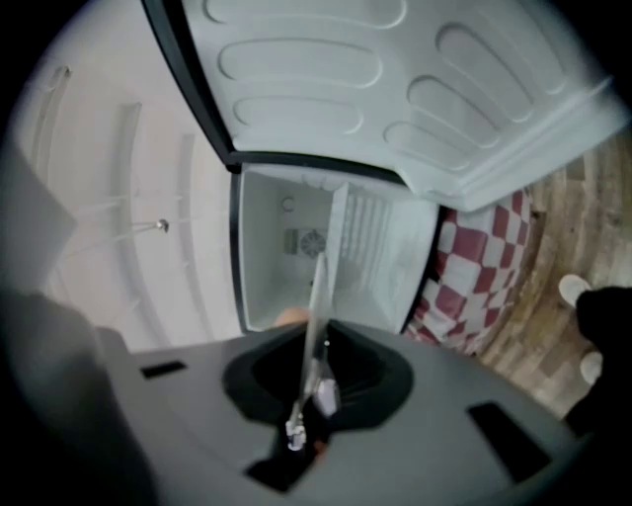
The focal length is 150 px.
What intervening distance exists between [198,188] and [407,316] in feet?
11.672

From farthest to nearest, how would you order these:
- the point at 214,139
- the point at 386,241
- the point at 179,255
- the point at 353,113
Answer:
the point at 179,255 > the point at 386,241 > the point at 214,139 > the point at 353,113

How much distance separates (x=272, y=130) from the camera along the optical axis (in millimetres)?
154

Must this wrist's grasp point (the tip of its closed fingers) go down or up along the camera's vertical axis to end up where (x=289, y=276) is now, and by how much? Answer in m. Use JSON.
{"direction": "down", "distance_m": 0.043}

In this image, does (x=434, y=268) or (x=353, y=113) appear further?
(x=434, y=268)

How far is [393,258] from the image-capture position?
44.3 cm

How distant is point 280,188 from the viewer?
0.437 metres

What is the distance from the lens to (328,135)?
0.159 meters

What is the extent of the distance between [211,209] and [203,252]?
3.201 ft

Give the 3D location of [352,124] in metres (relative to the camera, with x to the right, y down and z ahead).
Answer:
(0.038, -0.145, 0.139)

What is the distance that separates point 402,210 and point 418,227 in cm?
9.1

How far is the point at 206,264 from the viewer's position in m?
2.867

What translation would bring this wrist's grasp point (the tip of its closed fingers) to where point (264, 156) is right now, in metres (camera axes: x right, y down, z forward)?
(-0.071, -0.187, 0.081)

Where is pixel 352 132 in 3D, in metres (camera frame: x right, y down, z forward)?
(0.040, -0.142, 0.151)

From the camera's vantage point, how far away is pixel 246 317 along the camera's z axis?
0.328 m

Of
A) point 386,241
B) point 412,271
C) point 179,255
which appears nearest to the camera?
point 412,271

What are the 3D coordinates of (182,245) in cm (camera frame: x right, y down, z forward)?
(-276.6, -8.7, 240.4)

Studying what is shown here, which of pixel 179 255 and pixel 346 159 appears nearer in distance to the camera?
pixel 346 159

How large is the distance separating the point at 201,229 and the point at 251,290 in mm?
3275

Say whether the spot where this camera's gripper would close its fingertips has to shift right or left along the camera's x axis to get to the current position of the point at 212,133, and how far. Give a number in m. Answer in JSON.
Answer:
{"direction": "left", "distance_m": 0.128}

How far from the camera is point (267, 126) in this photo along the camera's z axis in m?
0.147

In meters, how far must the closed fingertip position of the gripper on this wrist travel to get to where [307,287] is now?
0.451

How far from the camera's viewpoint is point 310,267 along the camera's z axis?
52.7 cm

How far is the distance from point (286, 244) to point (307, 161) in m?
0.335

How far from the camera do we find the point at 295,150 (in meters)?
0.173

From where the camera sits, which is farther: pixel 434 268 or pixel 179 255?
pixel 179 255

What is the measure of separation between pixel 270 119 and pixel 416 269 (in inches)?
16.40
